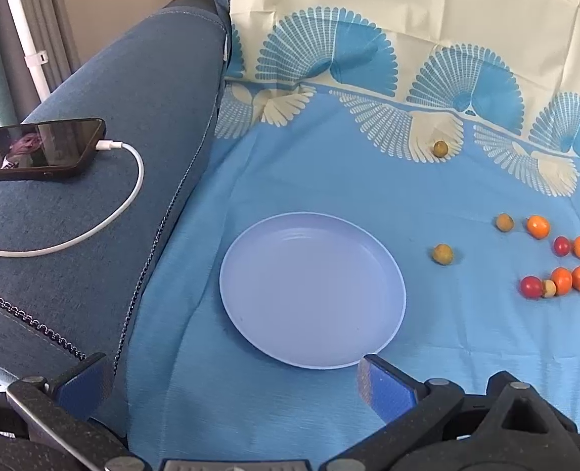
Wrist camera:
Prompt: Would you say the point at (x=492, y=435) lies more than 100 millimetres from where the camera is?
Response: no

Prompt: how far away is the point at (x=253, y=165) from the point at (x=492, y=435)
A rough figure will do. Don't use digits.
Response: four hundred seventy-eight millimetres

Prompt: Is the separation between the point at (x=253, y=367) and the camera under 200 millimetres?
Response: no

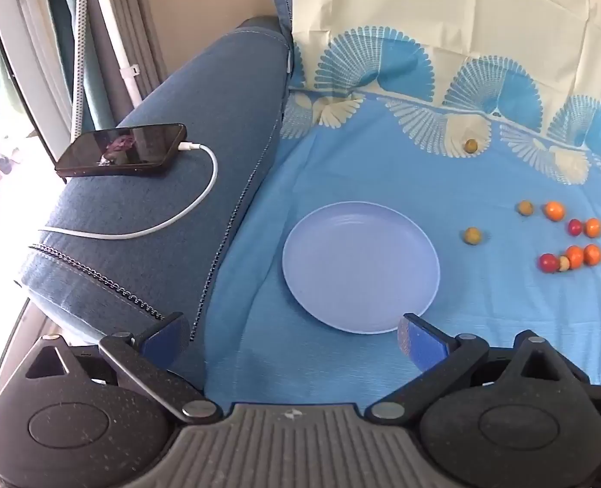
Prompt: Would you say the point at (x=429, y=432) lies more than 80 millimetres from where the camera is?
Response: no

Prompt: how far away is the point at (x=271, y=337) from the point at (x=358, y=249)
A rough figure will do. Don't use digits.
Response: one hundred fifty-nine millimetres

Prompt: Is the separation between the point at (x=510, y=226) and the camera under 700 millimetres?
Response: yes

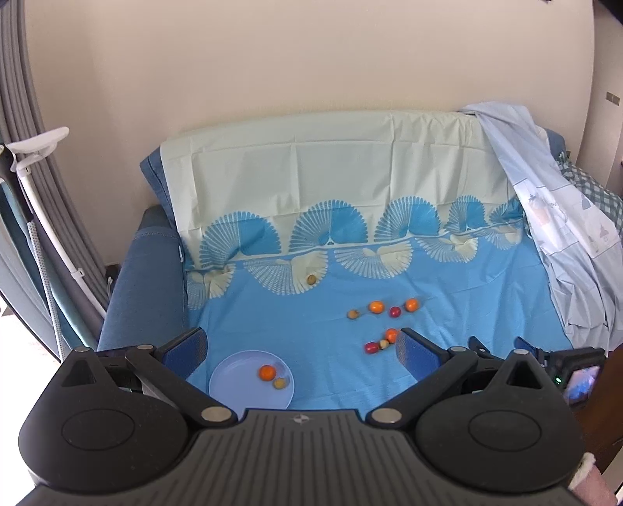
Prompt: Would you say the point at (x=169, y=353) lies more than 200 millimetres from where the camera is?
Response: no

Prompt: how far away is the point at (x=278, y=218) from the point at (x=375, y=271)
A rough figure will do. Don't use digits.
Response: three hundred thirty-three millimetres

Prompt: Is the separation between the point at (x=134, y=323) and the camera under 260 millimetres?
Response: no

